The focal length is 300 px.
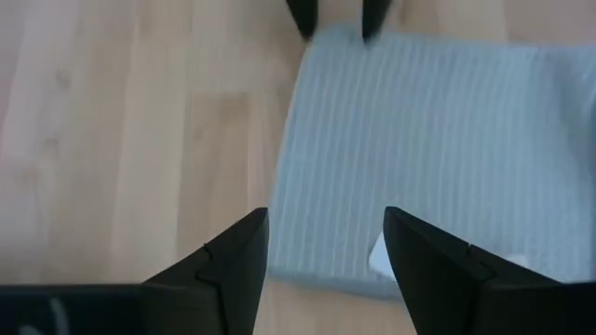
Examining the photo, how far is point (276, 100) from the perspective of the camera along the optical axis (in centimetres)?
21.4

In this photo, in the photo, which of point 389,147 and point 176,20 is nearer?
point 389,147

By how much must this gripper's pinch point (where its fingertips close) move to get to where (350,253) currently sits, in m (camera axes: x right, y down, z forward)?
(0.022, 0.034, 0.081)

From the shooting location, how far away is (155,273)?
0.647ft

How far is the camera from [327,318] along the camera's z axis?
0.185m

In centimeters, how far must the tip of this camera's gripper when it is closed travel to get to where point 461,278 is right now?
5.2

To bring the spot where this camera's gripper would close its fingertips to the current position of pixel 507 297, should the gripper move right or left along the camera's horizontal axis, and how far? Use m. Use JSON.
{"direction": "right", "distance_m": 0.026}

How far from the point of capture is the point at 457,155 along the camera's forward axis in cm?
19.8

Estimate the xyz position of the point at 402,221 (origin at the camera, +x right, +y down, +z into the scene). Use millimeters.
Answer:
(31, 15, 92)

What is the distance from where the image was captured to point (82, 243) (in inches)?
8.04

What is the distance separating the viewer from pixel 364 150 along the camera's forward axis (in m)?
0.203

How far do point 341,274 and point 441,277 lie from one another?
12.5 centimetres

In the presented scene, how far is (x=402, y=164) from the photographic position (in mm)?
199

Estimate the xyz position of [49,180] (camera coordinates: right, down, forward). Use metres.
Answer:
(-0.180, 0.007, 0.215)

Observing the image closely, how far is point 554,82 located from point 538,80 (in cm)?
1.0

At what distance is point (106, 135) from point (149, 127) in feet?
0.107

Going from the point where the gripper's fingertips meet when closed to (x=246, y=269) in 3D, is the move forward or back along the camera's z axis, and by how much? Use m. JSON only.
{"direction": "back", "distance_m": 0.034}

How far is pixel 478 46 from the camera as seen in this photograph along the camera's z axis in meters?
0.211

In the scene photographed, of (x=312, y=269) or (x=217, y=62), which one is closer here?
(x=312, y=269)

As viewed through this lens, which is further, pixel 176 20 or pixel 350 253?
pixel 176 20

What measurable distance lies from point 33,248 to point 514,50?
1.185 ft

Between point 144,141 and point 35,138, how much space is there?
0.280 ft

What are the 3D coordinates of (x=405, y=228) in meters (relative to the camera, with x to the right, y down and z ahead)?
(0.031, 0.017, 0.088)

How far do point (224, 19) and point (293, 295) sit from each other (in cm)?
20.6

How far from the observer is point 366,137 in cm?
20.4
